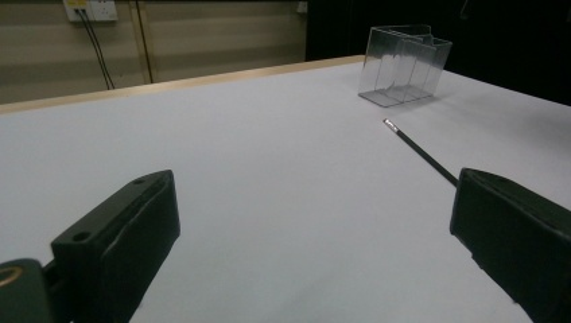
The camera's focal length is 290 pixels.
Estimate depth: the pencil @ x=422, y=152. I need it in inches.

12.8 inches

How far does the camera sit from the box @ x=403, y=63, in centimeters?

39.9 centimeters

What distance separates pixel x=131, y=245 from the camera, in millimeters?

67 millimeters

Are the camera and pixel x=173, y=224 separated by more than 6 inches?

no

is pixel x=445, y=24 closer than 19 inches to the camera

no

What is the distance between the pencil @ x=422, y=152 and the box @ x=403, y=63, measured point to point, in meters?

0.144 meters

